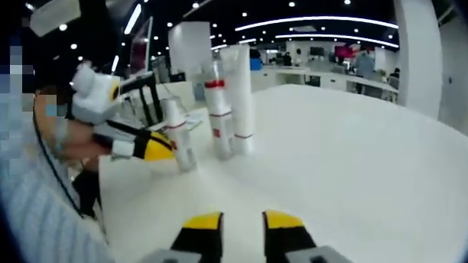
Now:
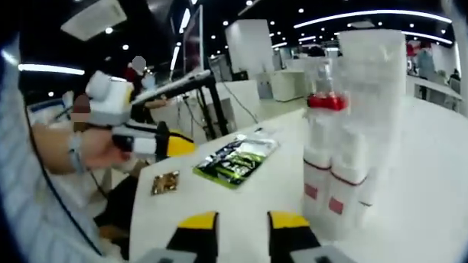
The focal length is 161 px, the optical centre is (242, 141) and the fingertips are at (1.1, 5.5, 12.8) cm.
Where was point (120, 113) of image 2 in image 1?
[102, 111]
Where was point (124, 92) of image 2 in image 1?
[108, 88]
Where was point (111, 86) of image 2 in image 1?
[96, 81]
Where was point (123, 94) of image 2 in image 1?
[108, 90]
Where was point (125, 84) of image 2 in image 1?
[111, 79]
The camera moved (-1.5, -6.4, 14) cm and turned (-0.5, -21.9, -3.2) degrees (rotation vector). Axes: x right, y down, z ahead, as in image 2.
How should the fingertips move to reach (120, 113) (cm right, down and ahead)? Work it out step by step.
In image 1: (102, 111)
Lens distortion: too large to triangulate
Depth by eye ~ 17.5 cm
Right of the camera ~ -17.2 cm
Down from the camera ~ -3.9 cm
Offset = (right, down, depth) - fingertips = (-17.2, -3.9, 17.5) - (1.1, 5.5, 12.8) = (-18.3, -9.4, 4.7) cm
If I closed now, would that point be between the fingertips? no
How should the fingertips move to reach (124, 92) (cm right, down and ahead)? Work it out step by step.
In image 1: (108, 88)
Lens distortion: too large to triangulate
Depth by eye ~ 17.6 cm
Right of the camera ~ -17.0 cm
Down from the camera ~ -7.0 cm
Offset = (right, down, depth) - fingertips = (-17.0, -7.0, 17.6) - (1.1, 5.5, 12.8) = (-18.1, -12.5, 4.8) cm
If I closed now, would that point be between the fingertips? no
